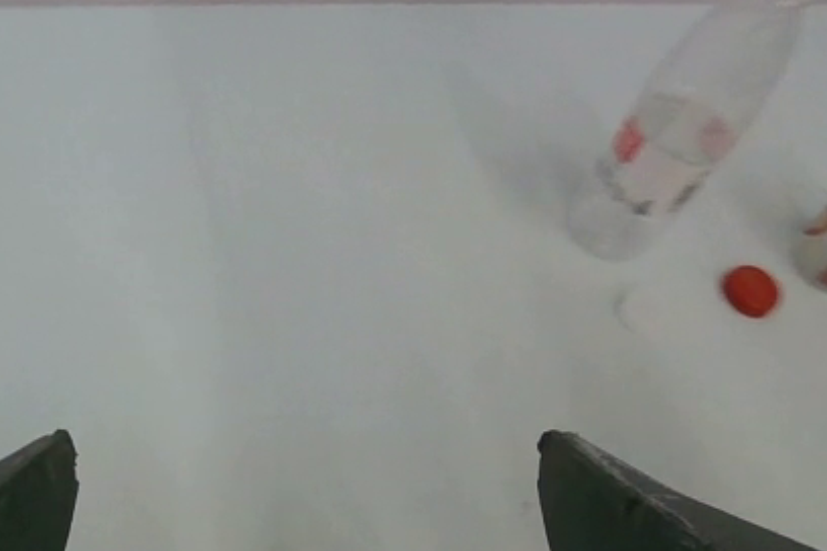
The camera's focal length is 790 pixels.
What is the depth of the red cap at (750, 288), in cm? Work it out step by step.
Physical size ≈ 3.9 cm
Opposite edges: (731, 269), (771, 310)
Size in the image = sqrt((771 - 731)^2 + (310 - 269)^2) = 57 px
Depth = focal length * physical size / size in the image = 790 * 3.9 / 57 = 54.1 cm
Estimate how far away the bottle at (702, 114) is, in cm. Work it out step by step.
Physical size ≈ 6.2 cm
Opposite edges: (653, 75), (736, 140)
Size in the image = sqrt((736 - 653)^2 + (140 - 75)^2) = 105 px
Depth = focal length * physical size / size in the image = 790 * 6.2 / 105 = 46.6 cm
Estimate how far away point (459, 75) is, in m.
0.65
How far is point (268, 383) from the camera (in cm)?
48.0
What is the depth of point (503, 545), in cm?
44.8
